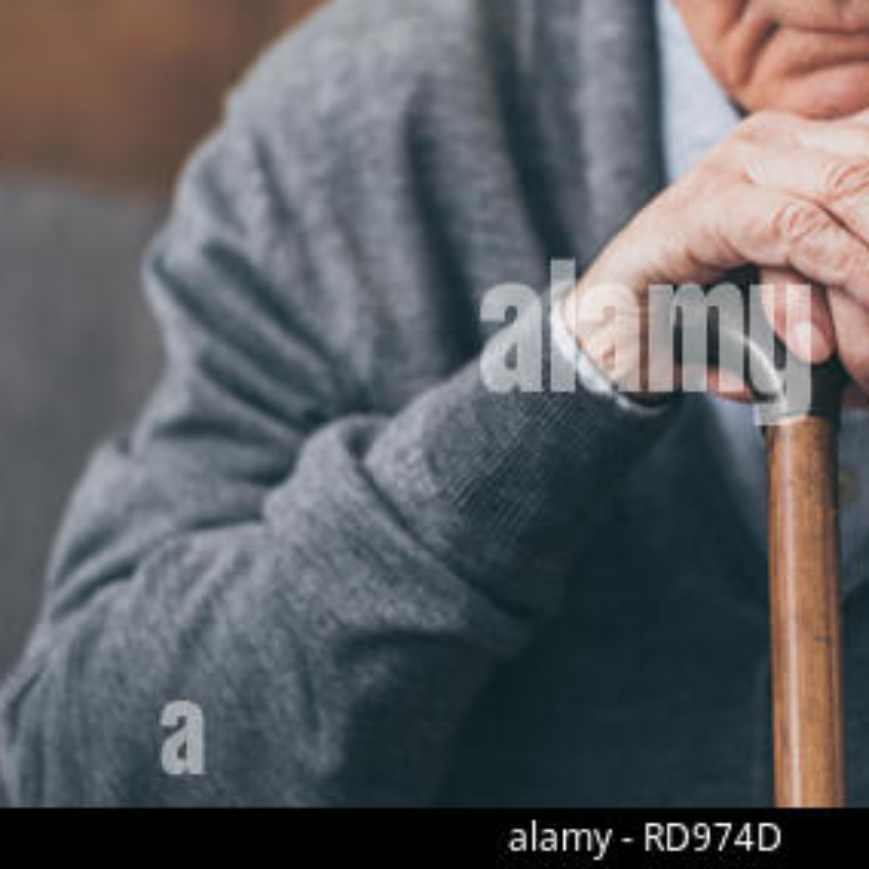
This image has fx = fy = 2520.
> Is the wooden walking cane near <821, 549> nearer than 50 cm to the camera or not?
No
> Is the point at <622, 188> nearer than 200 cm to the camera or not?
Yes
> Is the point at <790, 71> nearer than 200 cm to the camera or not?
Yes
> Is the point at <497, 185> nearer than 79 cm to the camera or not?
No
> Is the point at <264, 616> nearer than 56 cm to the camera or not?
No
